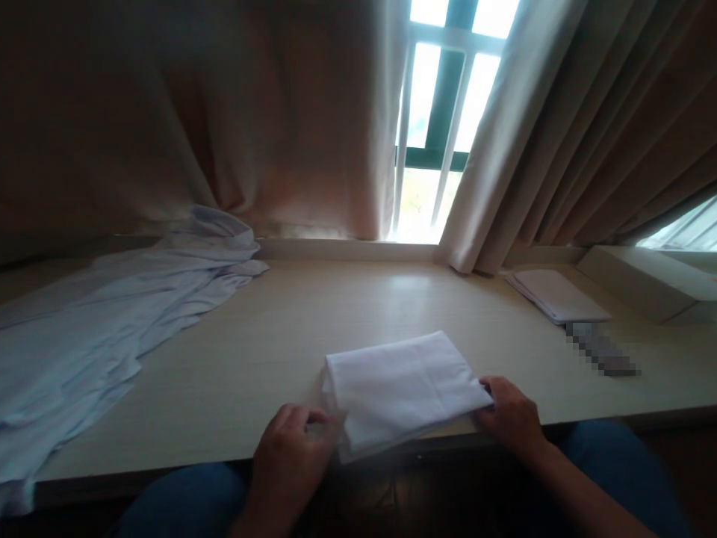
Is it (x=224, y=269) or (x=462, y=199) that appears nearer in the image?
(x=462, y=199)

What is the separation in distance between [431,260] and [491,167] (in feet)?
1.267

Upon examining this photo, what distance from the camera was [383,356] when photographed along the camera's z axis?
42.0 cm

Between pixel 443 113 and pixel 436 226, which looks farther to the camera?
pixel 436 226

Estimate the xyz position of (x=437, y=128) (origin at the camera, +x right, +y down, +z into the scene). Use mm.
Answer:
(214, -508, 615)

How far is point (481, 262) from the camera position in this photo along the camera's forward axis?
26.12 inches

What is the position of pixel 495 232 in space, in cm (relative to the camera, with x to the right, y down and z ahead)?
(37.2, -13.4, 58.5)

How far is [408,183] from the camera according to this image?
0.867 m

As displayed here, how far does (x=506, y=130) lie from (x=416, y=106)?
94.3 centimetres

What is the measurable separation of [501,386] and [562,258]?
0.725m

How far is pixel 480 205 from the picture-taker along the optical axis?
562 mm

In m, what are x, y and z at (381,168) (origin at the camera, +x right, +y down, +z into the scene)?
(0.062, -0.347, 0.622)

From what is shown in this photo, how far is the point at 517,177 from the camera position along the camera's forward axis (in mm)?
487

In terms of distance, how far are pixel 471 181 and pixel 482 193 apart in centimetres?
5.7

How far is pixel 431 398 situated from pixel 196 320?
1.732 feet

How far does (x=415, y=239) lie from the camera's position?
816mm

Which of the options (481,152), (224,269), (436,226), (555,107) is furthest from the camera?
(436,226)

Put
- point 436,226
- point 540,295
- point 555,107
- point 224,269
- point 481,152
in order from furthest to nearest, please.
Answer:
1. point 436,226
2. point 224,269
3. point 540,295
4. point 481,152
5. point 555,107

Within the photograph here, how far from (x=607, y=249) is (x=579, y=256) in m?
0.097

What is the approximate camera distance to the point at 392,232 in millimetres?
831

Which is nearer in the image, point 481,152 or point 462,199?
point 481,152

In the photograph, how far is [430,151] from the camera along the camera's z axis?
66.9cm

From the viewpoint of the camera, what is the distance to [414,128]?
3.959 ft
